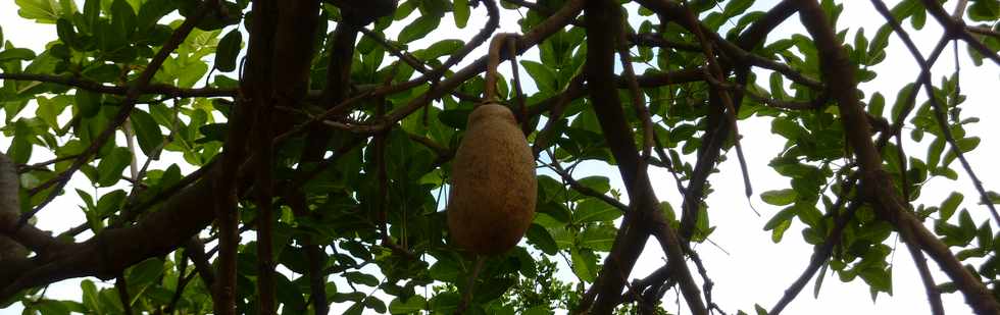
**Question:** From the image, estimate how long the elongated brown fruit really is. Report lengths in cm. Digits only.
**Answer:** 31

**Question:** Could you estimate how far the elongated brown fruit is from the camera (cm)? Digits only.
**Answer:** 299

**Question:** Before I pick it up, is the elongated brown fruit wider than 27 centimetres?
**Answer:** No.

